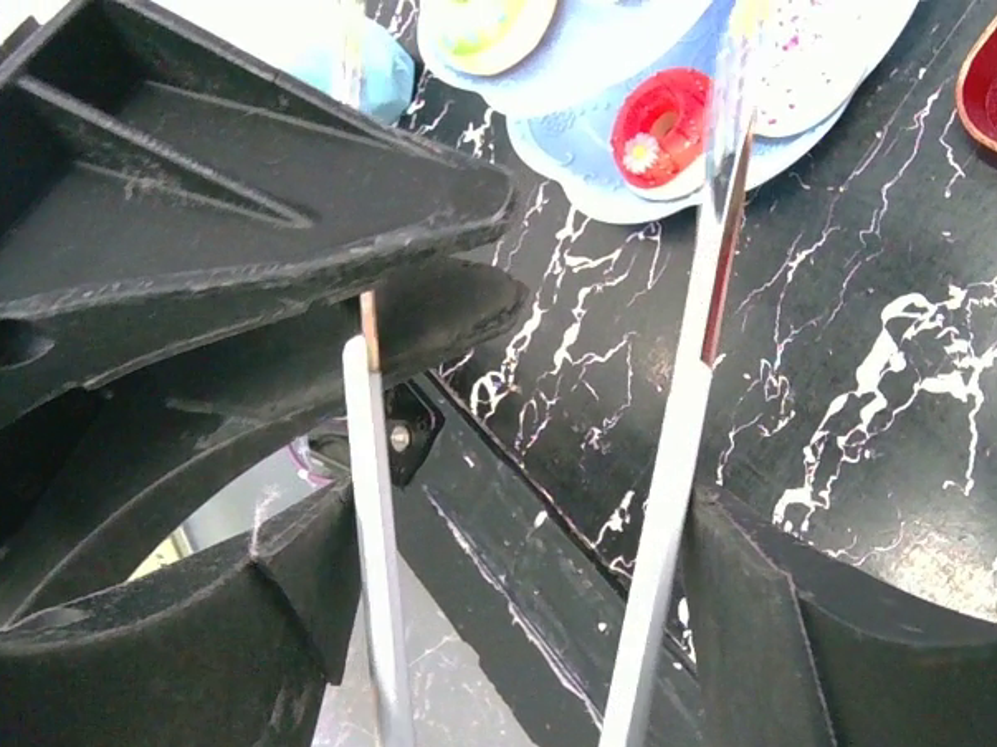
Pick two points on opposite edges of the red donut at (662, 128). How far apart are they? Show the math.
Actual size ≈ 6.5 cm
Edges: (653, 195), (664, 70)
Size in the image = sqrt((664 - 653)^2 + (195 - 70)^2) = 125 px
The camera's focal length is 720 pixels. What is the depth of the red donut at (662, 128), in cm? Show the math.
Depth = focal length * actual size / size in the image = 720 * 6.5 / 125 = 37.4 cm
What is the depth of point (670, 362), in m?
0.402
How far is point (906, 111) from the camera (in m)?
0.328
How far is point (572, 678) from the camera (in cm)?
43.4
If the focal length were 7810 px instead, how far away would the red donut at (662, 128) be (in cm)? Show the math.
Depth = focal length * actual size / size in the image = 7810 * 6.5 / 125 = 406.1 cm
